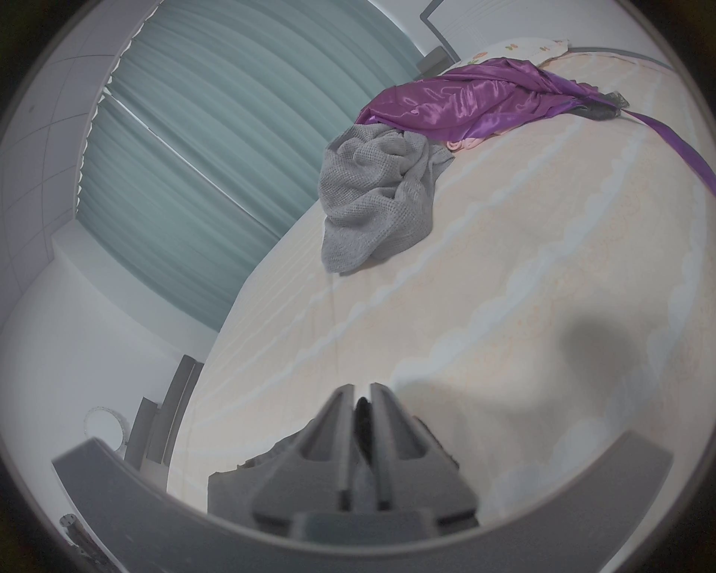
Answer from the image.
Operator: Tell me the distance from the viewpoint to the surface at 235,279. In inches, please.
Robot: 67.6in
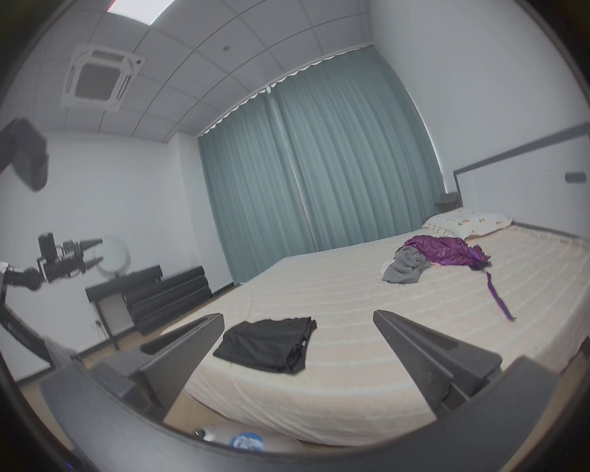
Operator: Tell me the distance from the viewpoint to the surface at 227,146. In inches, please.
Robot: 91.4in
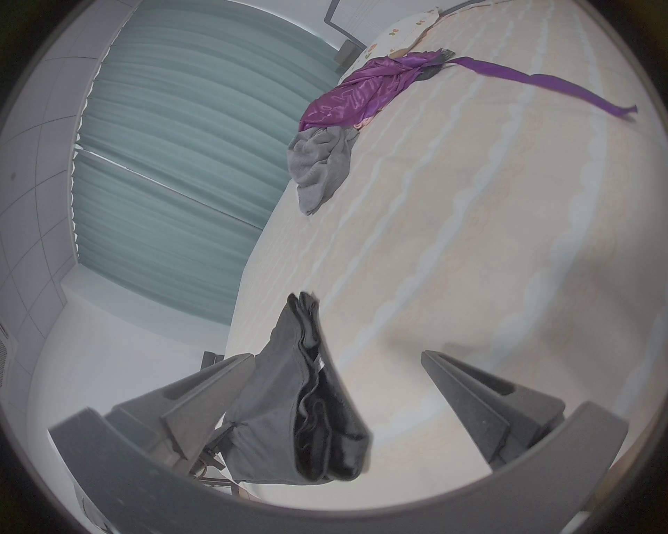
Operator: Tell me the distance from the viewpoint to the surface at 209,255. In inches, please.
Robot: 66.7in
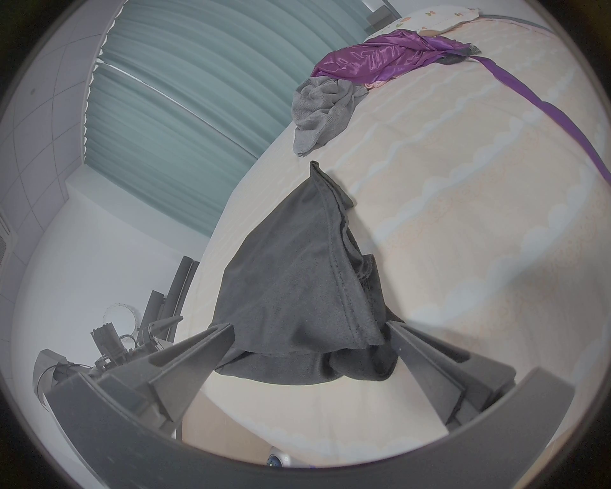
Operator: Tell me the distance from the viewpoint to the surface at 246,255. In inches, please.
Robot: 10.4in
